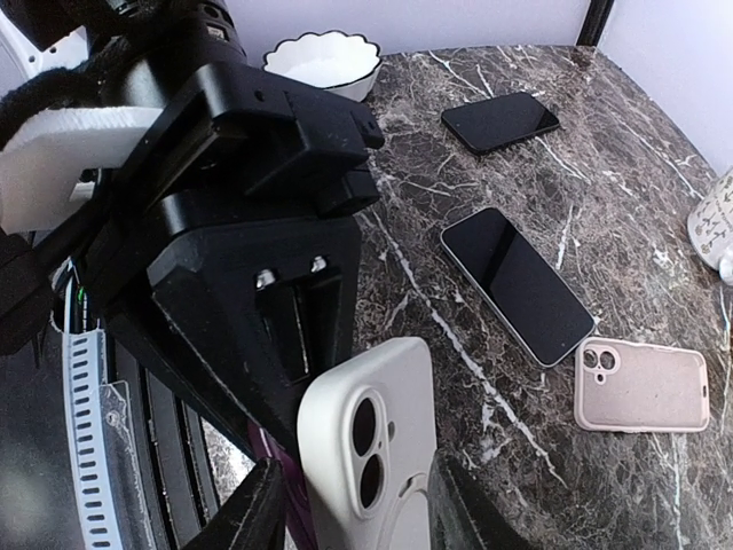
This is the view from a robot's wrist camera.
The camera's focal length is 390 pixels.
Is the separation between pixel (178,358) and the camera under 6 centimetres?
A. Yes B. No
B

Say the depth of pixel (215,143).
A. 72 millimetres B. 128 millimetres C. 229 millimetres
A

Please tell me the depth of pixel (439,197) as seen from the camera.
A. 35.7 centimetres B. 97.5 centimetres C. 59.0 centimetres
A

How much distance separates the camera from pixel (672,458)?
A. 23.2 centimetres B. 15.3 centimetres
A

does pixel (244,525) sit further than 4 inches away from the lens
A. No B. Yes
A

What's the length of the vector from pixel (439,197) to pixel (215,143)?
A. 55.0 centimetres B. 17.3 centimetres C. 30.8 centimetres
C

